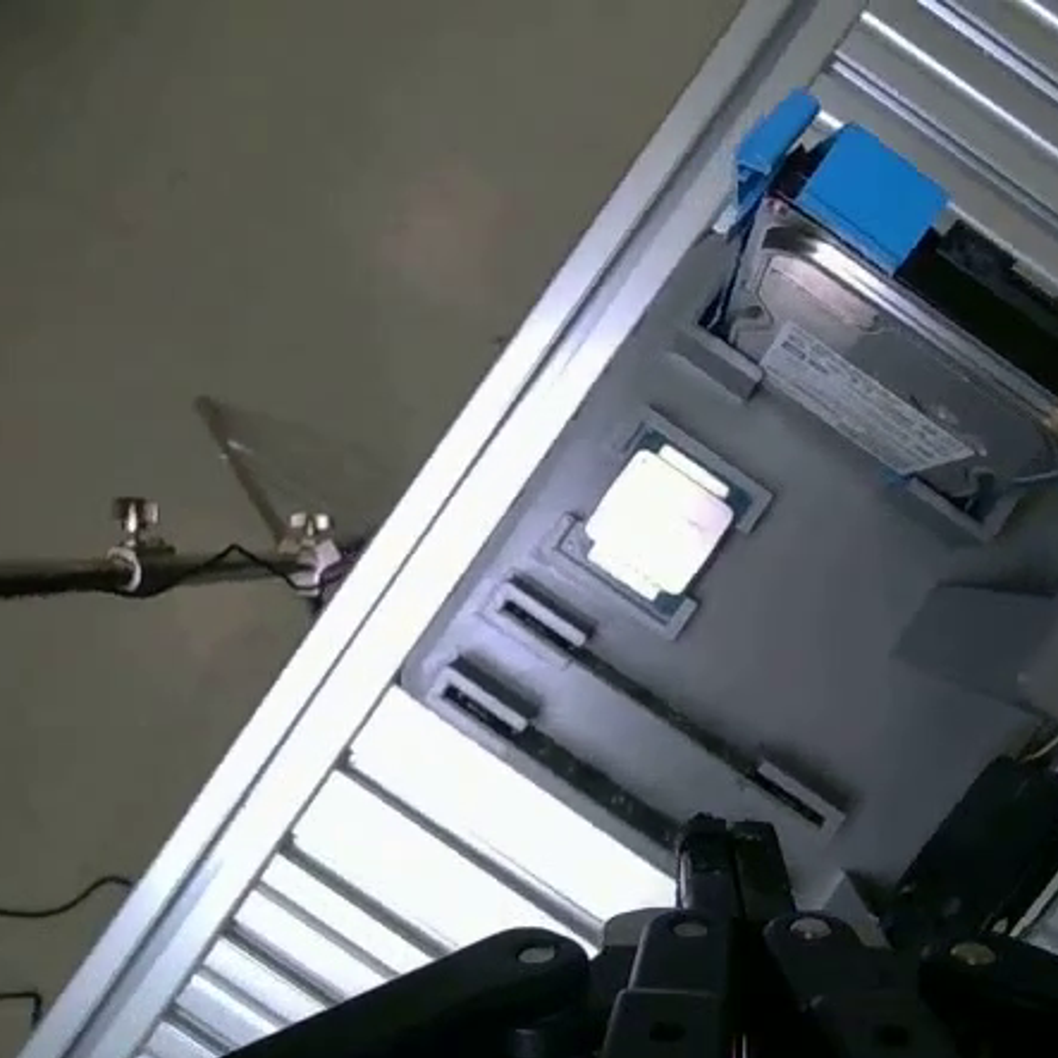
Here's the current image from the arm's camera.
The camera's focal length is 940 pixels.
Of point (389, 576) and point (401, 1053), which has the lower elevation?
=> point (389, 576)
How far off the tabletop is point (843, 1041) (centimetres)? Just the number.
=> 27.0
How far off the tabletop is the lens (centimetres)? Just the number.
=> 35.3
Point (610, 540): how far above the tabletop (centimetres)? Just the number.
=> 2.3
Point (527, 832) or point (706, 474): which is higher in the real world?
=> point (706, 474)
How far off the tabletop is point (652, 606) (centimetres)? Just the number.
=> 1.8
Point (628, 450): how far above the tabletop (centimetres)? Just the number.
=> 1.8
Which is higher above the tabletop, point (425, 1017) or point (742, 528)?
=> point (425, 1017)
